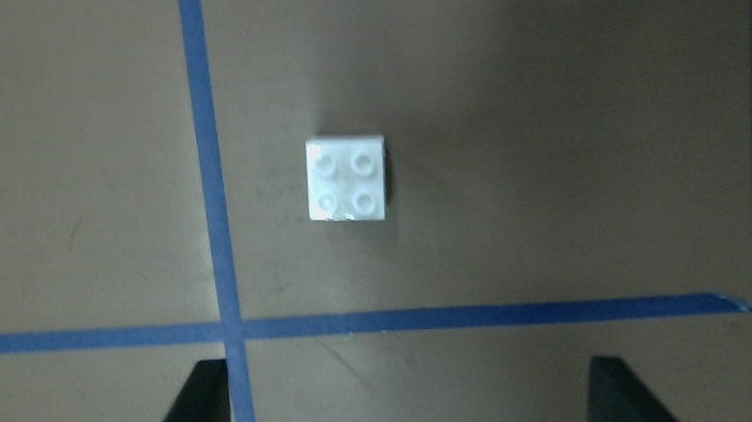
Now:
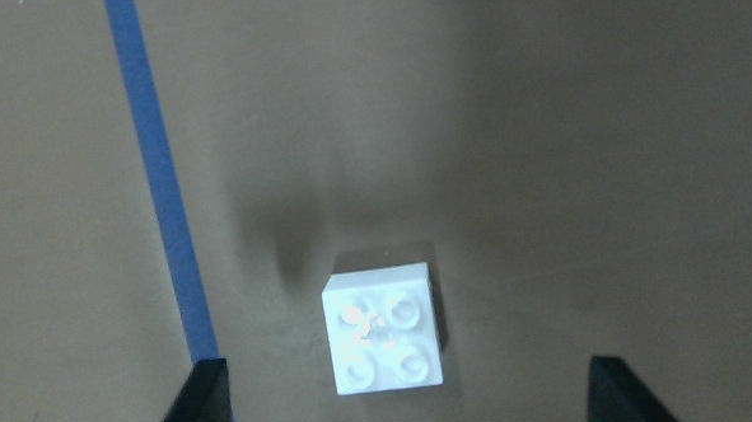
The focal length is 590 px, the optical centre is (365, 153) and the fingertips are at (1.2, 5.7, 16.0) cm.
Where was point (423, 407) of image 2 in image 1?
[369, 243]
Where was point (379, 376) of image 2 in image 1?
[340, 207]
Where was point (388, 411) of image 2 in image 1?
[344, 241]
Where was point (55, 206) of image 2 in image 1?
[110, 58]
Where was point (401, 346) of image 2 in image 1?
[358, 188]
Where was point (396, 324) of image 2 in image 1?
[356, 171]
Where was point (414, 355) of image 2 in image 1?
[366, 195]
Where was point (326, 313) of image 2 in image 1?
[307, 159]
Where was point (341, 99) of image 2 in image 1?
[337, 4]
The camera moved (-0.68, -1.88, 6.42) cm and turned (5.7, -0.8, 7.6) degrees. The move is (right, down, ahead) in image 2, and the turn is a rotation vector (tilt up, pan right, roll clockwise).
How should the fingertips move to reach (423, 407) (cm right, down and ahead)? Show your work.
Same point in image 1: (369, 243)
Lens distortion: small
With the camera's turn undone = (369, 243) rotated by (-5.7, 0.8, -7.6) degrees = (393, 302)
Disparity in y = 302 - 407 = -105 px
Pixels from centre = 302 - 153 = 149 px
Depth = (focal length * move down - pixels from centre * move ahead) / disparity = (590 * (-1.88) - 149 * 6.42) / (-105) = (-1109.2 - 956.58) / (-105) = -2065.78 / (-105) = 19.7 cm
Right of the camera = (x - centre x) * depth / focal length = (423 - 365) * 19.7 / 590 = 1.9 cm
Down from the camera = (y - centre y) * depth / focal length = (407 - 153) * 19.7 / 590 = 8.5 cm
Offset = (right, down, depth) - fingertips = (1.9, 8.5, 19.7) - (1.2, 5.7, 16.0) = (0.7, 2.8, 3.7) cm
Between the fingers? no
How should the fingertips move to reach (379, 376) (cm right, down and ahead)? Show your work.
Same point in image 1: (340, 207)
Lens distortion: small
With the camera's turn undone = (340, 207) rotated by (-5.7, 0.8, -7.6) degrees = (359, 269)
Disparity in y = 269 - 376 = -107 px
Pixels from centre = 269 - 153 = 116 px
Depth = (focal length * move down - pixels from centre * move ahead) / disparity = (590 * (-1.88) - 116 * 6.42) / (-107) = (-1109.2 - 744.72) / (-107) = -1853.92 / (-107) = 17.3 cm
Right of the camera = (x - centre x) * depth / focal length = (379 - 365) * 17.3 / 590 = 0.4 cm
Down from the camera = (y - centre y) * depth / focal length = (376 - 153) * 17.3 / 590 = 6.5 cm
Offset = (right, down, depth) - fingertips = (0.4, 6.5, 17.3) - (1.2, 5.7, 16.0) = (-0.8, 0.8, 1.3) cm
Between the fingers? maybe
